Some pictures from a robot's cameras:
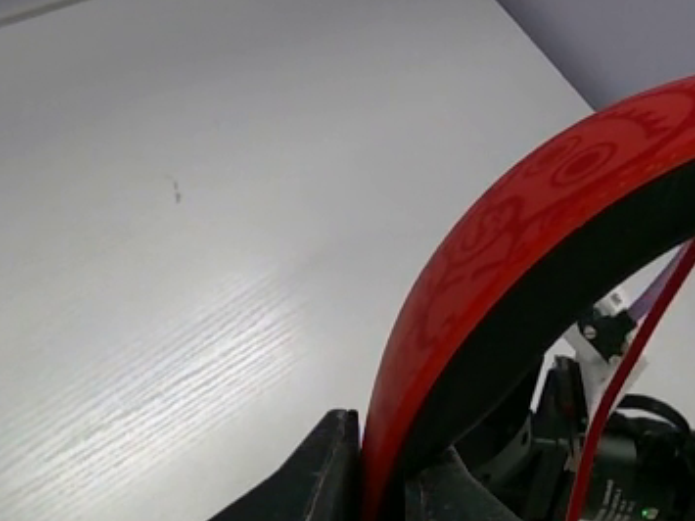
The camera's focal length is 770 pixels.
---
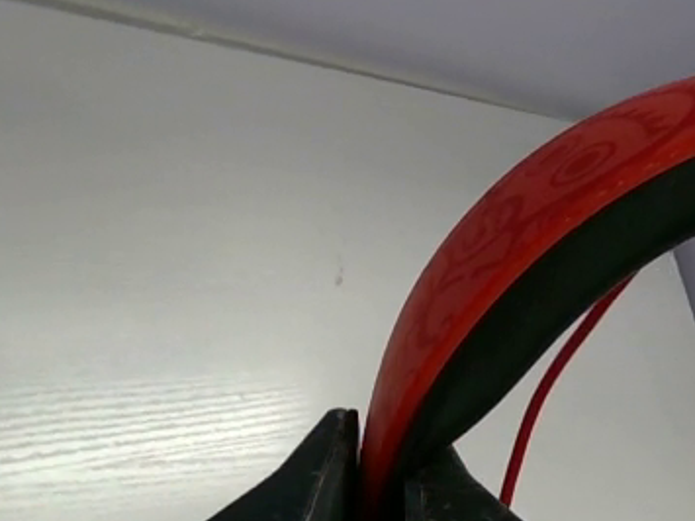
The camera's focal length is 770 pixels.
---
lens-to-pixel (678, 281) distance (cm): 81.8
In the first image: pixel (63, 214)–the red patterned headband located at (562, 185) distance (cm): 53.2
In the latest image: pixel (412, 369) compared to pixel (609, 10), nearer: pixel (412, 369)
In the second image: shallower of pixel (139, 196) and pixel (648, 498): pixel (139, 196)
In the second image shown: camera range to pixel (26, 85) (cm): 50.9
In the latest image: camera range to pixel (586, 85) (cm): 79.0
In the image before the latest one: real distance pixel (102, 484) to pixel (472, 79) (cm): 52.9
